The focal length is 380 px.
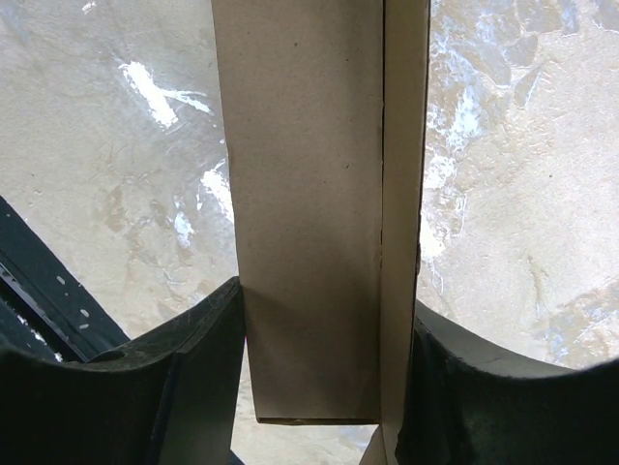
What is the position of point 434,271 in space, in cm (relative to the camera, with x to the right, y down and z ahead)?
(7.2, 2.0, 23.3)

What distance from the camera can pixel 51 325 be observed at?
0.762ft

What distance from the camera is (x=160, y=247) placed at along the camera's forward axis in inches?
8.71

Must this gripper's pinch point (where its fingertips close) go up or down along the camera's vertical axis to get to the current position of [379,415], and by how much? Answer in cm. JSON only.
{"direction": "down", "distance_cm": 4.8}

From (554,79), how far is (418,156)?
0.565 feet

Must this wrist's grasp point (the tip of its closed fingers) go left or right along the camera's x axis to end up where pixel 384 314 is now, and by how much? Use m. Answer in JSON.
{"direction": "right", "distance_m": 0.023}

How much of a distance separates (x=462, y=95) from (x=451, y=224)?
0.236 feet

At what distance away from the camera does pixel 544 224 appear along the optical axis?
0.228 m

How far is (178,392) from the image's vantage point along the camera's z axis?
0.238 feet

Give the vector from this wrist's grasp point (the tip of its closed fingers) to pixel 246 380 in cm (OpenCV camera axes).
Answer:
(-4.5, 7.5, 9.9)

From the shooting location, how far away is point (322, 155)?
11.6cm

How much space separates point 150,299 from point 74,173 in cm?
8.3

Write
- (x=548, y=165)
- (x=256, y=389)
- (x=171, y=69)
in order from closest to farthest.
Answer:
1. (x=256, y=389)
2. (x=171, y=69)
3. (x=548, y=165)

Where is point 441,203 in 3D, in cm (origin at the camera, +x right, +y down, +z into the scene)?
(7.2, -2.0, 22.1)

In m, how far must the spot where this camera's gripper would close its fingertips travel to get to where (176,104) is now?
0.126

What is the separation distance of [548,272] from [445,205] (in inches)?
3.25

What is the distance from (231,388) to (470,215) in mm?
170

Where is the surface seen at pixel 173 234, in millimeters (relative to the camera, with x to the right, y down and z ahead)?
(-83, -2, 220)

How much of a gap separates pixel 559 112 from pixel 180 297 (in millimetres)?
244

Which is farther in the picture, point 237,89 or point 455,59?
point 455,59

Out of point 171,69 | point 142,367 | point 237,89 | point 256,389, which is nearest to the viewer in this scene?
point 142,367

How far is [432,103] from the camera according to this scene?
20.6 cm

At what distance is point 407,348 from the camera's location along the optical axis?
0.099 meters

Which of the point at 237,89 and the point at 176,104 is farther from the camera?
the point at 176,104

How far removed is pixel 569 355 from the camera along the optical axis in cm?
25.4

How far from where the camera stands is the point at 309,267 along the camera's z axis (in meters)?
0.127

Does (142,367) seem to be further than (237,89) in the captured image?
No
